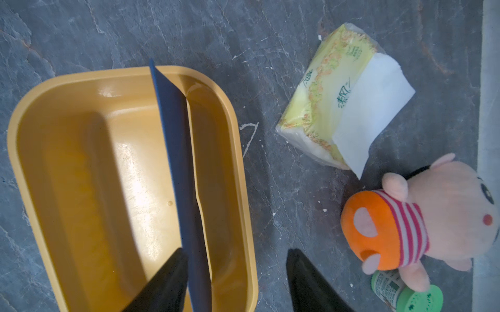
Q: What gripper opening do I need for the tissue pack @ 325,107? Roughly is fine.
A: approximately 4 inches
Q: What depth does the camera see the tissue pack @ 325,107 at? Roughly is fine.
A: approximately 7 inches
